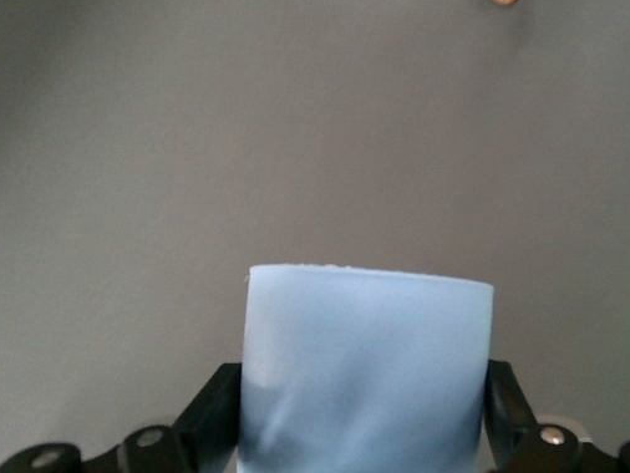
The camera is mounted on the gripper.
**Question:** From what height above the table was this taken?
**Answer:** The camera is at 0.515m.

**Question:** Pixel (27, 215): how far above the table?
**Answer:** It's 0.000m up.

